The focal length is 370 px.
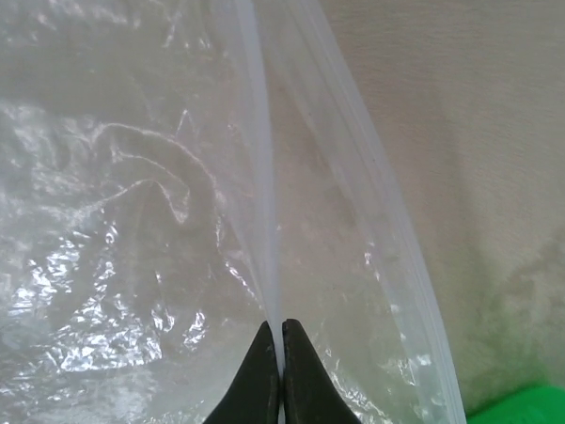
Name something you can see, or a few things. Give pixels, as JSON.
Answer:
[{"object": "clear plastic bag", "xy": [118, 232]}]

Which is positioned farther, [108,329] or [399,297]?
[399,297]

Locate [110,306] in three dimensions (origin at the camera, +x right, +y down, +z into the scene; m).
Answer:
(-0.062, 0.034, 0.129)

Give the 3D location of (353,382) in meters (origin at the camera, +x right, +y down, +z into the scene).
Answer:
(0.035, 0.083, 0.178)

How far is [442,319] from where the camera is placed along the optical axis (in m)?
0.18

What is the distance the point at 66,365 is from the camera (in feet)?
0.45

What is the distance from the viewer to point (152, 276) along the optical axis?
5.04 inches

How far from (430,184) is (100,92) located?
4.43 inches

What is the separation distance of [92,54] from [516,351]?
24.4 centimetres

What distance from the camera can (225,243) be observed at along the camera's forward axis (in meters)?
0.13

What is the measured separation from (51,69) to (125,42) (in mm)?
19

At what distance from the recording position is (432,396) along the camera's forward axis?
0.661 feet

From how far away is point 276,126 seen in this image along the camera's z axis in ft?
0.37

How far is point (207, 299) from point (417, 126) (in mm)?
97

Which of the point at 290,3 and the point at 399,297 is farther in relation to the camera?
the point at 399,297

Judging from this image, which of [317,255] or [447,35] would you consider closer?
[447,35]

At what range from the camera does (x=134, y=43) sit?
0.09m

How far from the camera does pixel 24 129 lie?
0.09 meters
